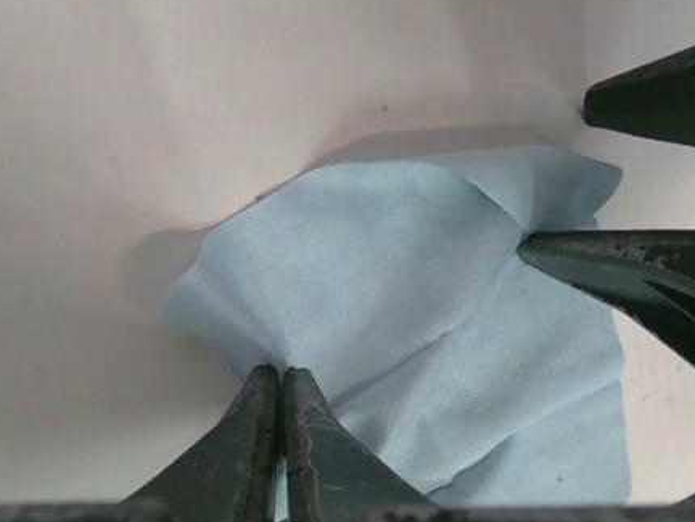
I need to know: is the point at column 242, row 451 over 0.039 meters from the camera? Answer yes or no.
yes
